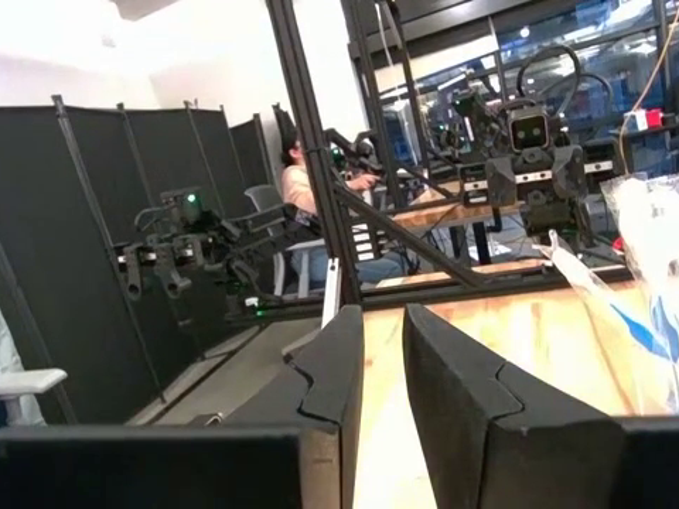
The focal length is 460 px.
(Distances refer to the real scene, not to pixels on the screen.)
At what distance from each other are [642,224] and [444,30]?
4.596 m

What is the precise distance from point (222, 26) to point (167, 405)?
289.3 cm

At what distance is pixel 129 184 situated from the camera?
2.750 meters

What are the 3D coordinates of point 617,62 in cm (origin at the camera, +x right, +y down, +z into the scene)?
(239.7, -165.2, 387.5)

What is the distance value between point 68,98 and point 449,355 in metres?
3.395

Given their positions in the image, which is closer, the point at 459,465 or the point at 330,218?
the point at 459,465

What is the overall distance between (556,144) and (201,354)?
9.726 feet

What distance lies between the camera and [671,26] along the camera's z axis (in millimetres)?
3536

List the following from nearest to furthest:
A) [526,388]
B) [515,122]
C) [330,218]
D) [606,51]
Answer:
1. [526,388]
2. [515,122]
3. [330,218]
4. [606,51]

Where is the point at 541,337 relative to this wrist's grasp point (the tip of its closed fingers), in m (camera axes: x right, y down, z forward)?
(0.240, 0.086, 0.462)

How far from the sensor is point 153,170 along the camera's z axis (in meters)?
2.944

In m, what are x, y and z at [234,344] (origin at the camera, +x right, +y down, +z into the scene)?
(-0.763, 0.651, 3.362)

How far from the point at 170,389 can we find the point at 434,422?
10.052ft

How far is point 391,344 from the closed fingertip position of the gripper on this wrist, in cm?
57.0

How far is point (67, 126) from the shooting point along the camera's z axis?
8.011 ft

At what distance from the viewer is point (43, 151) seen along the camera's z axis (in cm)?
232.3

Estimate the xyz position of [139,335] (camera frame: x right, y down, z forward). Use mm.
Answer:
(-1162, 472, 2692)

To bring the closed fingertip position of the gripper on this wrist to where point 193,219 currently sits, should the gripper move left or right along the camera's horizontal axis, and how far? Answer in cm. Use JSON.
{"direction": "left", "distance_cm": 28.2}

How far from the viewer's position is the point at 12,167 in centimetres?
218.0

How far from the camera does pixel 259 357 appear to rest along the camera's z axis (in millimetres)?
3026

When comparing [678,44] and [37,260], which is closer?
[37,260]

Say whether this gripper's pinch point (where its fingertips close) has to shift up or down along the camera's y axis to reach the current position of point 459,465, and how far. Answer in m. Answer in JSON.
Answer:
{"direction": "down", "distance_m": 0.018}

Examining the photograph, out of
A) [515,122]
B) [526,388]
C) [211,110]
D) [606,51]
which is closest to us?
[526,388]

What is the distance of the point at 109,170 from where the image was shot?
104.08 inches

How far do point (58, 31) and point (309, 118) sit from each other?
298.2 cm

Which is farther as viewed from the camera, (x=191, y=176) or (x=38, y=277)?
(x=191, y=176)

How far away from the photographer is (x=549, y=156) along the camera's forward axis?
54.9 cm
